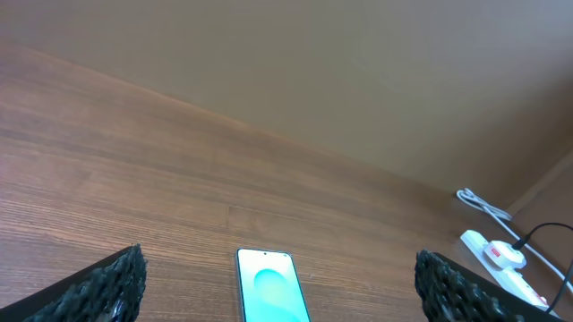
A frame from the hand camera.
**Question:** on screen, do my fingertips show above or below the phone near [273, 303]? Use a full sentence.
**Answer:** The fingertips appear above the phone near [273, 303] in the image.

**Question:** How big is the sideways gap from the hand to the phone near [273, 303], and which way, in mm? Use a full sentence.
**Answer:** Measured sideways from the fingers, the position of the phone near [273, 303] is 13 mm to the left.

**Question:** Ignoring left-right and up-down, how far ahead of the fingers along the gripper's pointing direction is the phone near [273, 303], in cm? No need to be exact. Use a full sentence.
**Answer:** The remaining forward travel before the fingers are even with the phone near [273, 303] is 12 cm.

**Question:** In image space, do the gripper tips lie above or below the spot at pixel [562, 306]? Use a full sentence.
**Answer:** The gripper tips appear above the spot at pixel [562, 306] in the image.

